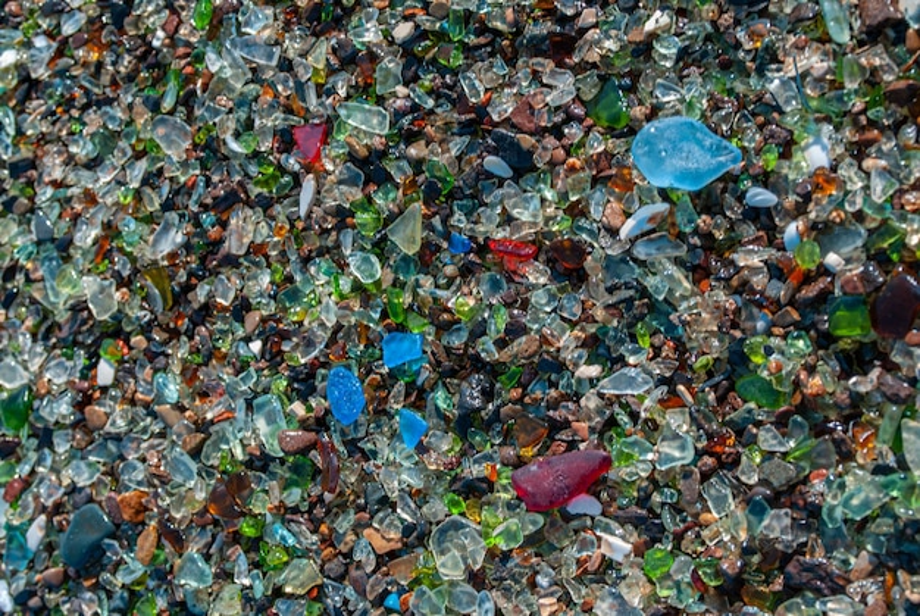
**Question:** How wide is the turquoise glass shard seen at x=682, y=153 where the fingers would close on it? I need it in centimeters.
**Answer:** 1.5 centimeters

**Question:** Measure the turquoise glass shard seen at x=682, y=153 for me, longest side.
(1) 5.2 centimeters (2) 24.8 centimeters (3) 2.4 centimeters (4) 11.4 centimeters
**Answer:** 3

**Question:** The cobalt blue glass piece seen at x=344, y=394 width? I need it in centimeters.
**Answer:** 0.9 centimeters

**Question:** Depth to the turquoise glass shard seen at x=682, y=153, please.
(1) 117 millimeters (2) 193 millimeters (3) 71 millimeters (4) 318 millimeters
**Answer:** 4

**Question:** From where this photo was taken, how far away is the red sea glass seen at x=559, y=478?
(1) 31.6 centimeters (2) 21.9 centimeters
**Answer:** 1

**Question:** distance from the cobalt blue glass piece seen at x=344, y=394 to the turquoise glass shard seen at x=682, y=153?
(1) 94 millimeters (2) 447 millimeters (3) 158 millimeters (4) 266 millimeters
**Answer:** 1

